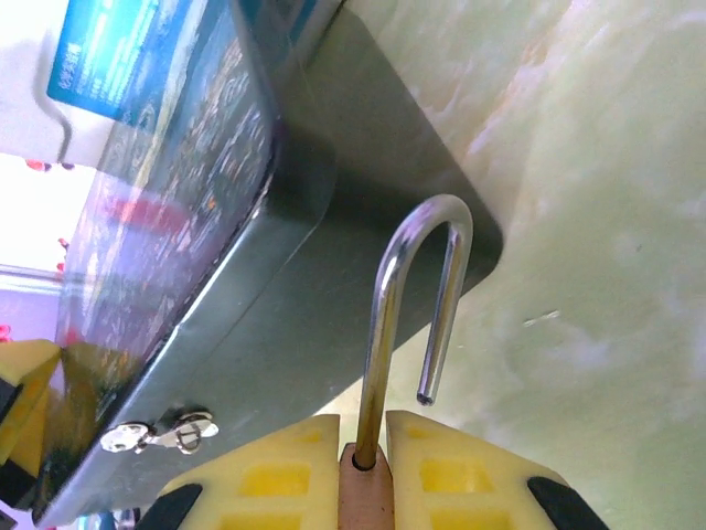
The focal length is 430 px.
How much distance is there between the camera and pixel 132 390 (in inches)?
4.88

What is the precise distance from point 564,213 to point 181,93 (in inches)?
4.92

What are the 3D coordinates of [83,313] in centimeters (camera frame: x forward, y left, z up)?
(20.4, 13.1, -2.3)

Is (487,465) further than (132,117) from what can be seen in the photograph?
No

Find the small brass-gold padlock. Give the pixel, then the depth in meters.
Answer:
(363,490), 0.079 meters

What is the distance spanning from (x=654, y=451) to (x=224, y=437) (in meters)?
0.152

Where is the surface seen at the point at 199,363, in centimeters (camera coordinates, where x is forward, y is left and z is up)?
(12.2, 4.5, -2.8)

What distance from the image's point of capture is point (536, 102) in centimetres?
13.6

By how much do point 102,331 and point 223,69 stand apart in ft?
0.373

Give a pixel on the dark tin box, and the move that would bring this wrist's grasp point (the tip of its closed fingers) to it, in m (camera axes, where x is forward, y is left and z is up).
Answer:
(288, 287), offset (0.015, 0.019, 0.031)

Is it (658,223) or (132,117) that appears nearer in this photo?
(658,223)

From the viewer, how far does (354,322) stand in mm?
135

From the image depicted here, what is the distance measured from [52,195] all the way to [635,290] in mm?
796

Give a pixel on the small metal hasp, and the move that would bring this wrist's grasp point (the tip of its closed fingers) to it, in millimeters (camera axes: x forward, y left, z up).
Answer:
(167, 434), offset (57, 68, -23)

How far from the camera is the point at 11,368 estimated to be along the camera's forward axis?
0.209m

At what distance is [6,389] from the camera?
20.0 cm

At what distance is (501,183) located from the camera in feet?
0.462

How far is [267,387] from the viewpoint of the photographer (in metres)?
0.152

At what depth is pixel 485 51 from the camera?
0.156m
